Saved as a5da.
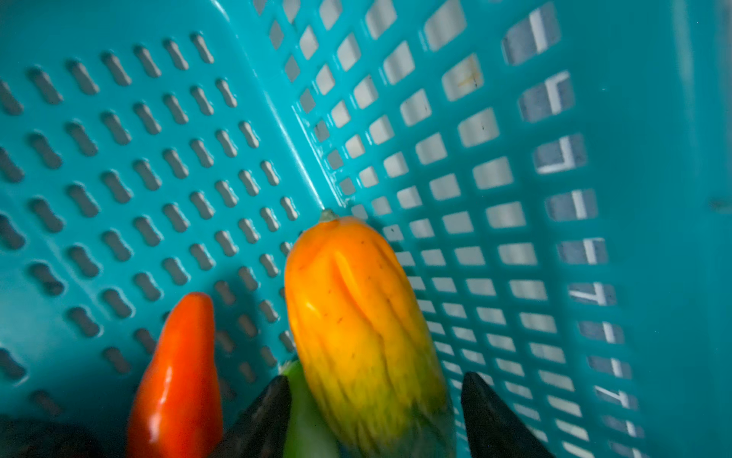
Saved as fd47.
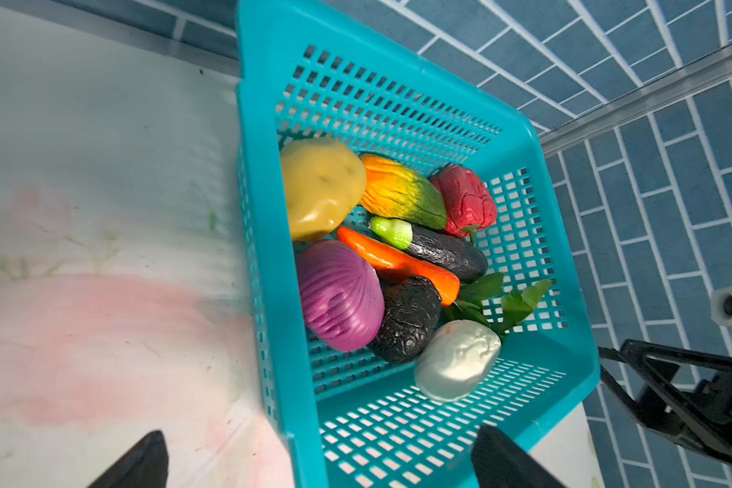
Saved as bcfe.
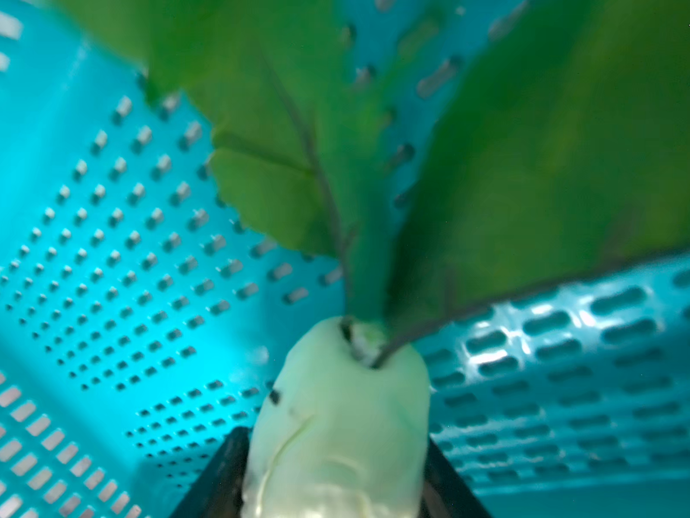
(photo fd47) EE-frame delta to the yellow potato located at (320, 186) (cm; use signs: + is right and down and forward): (0.3, -2.5, 16.6)
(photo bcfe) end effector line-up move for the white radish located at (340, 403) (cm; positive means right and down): (0.5, -3.3)
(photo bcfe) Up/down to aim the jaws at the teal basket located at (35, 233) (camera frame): up
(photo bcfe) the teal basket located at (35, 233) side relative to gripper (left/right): left
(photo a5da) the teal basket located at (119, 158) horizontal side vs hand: left
